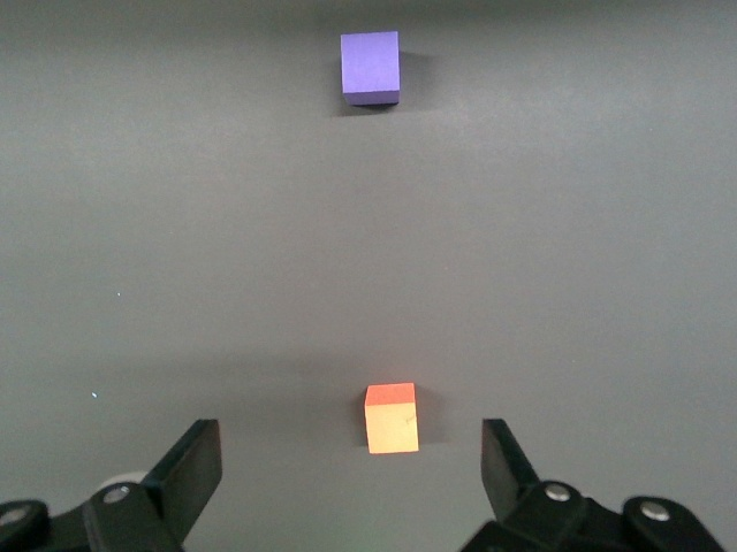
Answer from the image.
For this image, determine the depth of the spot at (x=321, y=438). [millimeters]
The estimated depth of the spot at (x=321, y=438) from the camera is 604 mm.

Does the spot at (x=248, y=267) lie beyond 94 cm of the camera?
No

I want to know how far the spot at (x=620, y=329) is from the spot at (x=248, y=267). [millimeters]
In the real scene, the spot at (x=620, y=329) and the spot at (x=248, y=267) are separated by 479 mm, point to point.

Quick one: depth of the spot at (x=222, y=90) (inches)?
The z-distance from the camera to the spot at (x=222, y=90) is 21.3 in.

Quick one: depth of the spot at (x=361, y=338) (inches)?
In this image, the depth of the spot at (x=361, y=338) is roughly 22.8 in.

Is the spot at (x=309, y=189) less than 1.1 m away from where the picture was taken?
Yes

